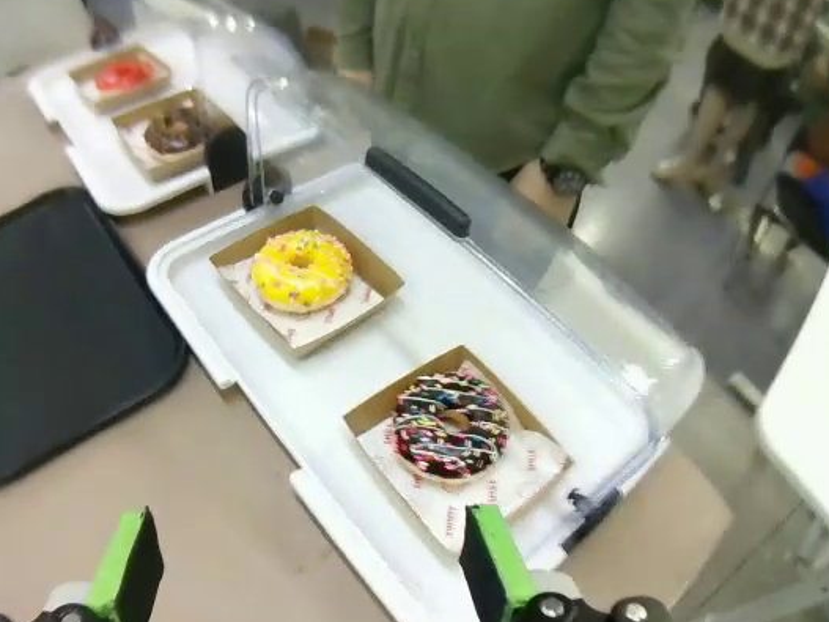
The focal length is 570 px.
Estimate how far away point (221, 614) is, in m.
0.39
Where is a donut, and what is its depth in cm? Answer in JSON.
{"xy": [452, 454], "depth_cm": 40.1}
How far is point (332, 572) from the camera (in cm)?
39.3
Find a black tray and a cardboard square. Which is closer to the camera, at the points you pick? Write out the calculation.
Black tray: at (65, 372), depth ~ 53.4 cm
Cardboard square: at (532, 463), depth ~ 39.9 cm
Comparison: 39.9 < 53.4
Closer: cardboard square
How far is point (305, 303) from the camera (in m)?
0.52
